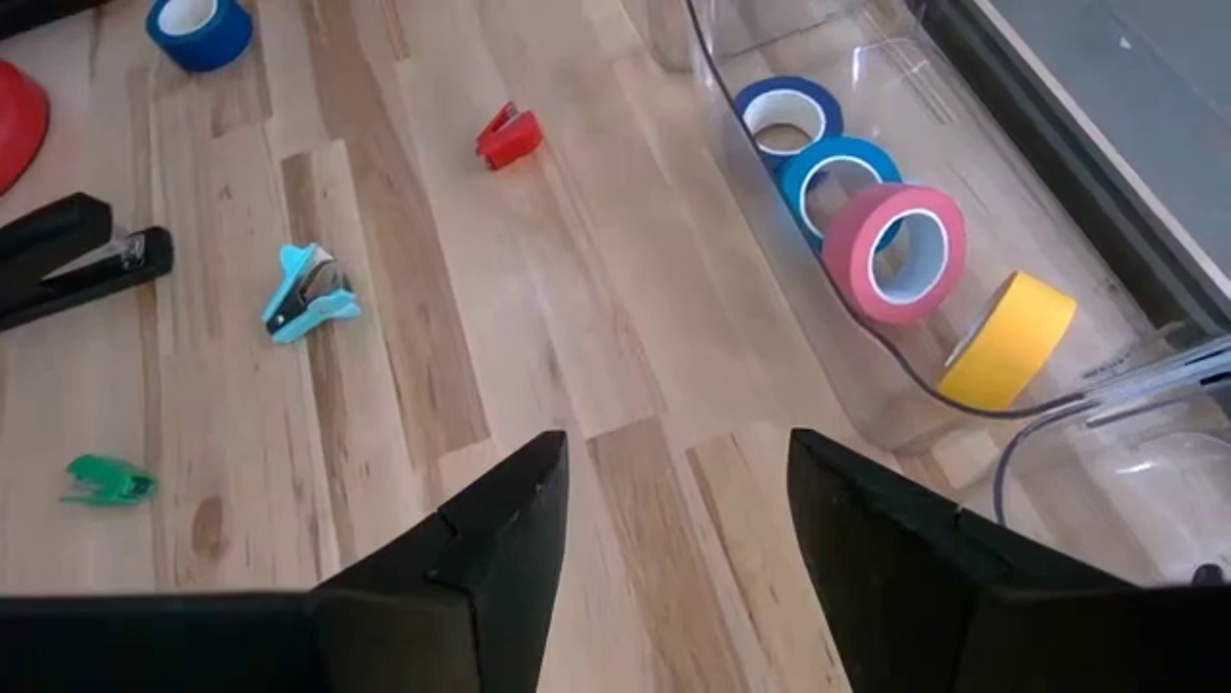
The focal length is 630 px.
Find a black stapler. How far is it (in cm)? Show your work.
Position in the image: (52, 276)
Endpoints: (57, 201), (91, 300)
Span in pixels = √((91 − 57)² + (300 − 201)²) = 105 px
Real span ≈ 6.3 cm
Depth = focal length × real span ÷ span in pixels = 630 × 6.3 ÷ 105 = 37.8 cm
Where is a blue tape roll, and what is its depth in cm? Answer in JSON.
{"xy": [199, 29], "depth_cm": 43.1}
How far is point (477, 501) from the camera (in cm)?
7.8
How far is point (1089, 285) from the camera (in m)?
0.305
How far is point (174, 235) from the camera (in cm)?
39.6
